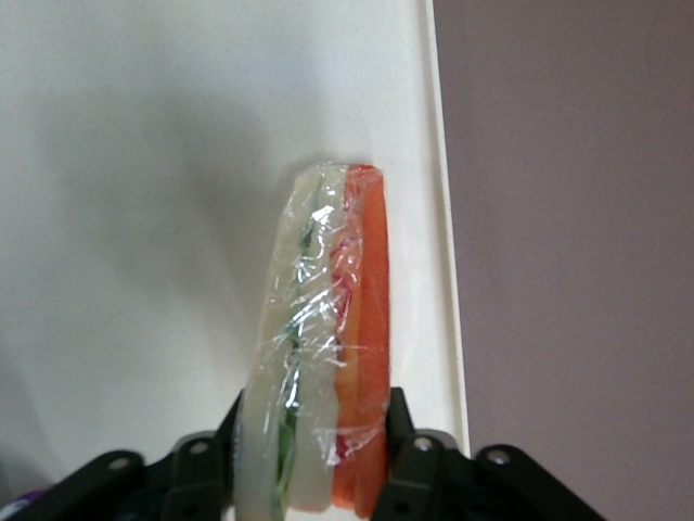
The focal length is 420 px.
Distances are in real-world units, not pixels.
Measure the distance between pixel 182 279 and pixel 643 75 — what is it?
0.840 feet

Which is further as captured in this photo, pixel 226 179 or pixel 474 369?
pixel 474 369

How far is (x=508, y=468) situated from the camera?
0.094 meters

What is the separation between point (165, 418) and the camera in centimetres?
22.4

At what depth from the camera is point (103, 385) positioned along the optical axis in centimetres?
21.9

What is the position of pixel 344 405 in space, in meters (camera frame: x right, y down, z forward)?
(-0.002, 0.045, 0.131)

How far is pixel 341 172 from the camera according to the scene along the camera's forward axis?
171mm

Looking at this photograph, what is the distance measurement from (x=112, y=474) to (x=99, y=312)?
0.450ft

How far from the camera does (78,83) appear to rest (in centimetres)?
19.3

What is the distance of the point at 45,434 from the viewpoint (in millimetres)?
221

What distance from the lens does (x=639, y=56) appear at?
20.8cm

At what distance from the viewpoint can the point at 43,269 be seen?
0.678 feet

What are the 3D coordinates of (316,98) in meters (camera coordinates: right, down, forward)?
(-0.017, -0.079, 0.201)

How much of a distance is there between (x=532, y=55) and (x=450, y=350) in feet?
0.512

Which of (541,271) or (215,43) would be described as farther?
(541,271)

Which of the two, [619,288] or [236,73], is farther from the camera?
[619,288]

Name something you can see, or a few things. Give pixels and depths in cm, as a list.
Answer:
- sandwich (323,326): 14.0 cm

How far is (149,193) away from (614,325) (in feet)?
0.847
